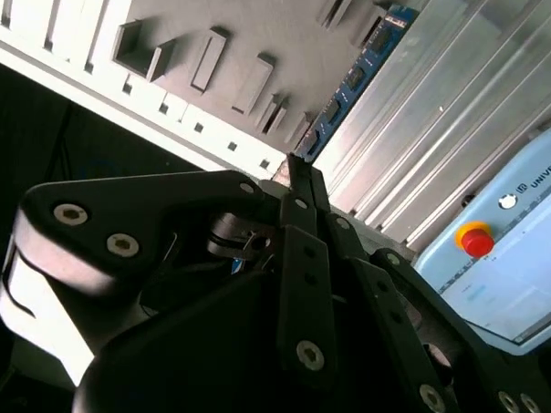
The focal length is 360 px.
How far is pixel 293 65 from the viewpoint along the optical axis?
0.332 meters

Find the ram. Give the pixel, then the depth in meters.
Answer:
(363, 68), 0.166 meters

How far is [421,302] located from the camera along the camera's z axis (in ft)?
0.366

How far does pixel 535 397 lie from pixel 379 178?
1.049 ft

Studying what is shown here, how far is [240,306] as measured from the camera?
78mm

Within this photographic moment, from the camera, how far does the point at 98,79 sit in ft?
1.170

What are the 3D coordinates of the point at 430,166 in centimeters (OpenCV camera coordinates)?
(16.5, -4.3, 38.5)

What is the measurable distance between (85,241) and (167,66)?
310 mm

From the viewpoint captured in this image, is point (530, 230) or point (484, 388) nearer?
point (484, 388)

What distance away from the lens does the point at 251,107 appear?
13.58 inches

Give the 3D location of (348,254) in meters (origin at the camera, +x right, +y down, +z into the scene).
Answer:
(0.023, 0.015, 0.114)

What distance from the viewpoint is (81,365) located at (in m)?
0.068

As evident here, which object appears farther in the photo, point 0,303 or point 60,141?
point 60,141

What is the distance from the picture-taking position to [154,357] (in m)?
0.060

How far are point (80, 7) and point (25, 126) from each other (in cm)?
113.7

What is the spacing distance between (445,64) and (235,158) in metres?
0.224

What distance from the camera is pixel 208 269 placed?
108mm
